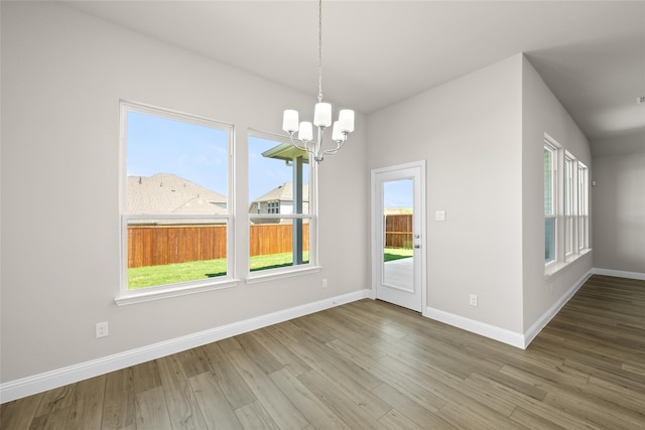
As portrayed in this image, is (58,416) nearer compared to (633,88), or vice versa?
(58,416)

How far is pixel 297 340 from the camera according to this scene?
287 centimetres

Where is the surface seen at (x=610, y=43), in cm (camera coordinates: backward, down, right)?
(-261, -168, 283)

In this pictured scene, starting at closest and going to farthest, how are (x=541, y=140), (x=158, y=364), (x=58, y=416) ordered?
(x=58, y=416), (x=158, y=364), (x=541, y=140)

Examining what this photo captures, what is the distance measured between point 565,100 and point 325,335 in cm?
472

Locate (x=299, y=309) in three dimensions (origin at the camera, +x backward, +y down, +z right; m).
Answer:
(-3.54, 1.26, -0.30)

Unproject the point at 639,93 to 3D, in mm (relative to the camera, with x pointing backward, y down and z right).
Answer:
(-3631, -1667, 4332)

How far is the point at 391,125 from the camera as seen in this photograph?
403 centimetres

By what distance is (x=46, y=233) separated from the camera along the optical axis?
2.07 m

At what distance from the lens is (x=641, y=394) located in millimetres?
1988

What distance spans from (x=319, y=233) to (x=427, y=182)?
1626 mm

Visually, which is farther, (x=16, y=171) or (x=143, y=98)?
(x=143, y=98)

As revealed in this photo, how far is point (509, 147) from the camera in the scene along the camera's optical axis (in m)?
2.80

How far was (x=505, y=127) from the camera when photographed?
2832 millimetres

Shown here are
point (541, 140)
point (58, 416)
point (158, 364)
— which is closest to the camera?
point (58, 416)

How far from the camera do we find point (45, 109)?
207 centimetres

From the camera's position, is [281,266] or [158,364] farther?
[281,266]

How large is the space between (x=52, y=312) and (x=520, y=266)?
4192 mm

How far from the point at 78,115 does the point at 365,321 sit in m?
3.57

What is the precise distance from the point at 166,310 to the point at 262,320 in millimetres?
1058

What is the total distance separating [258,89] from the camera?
3.23m

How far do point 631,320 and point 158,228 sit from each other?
576 cm

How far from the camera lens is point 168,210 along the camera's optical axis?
269 centimetres
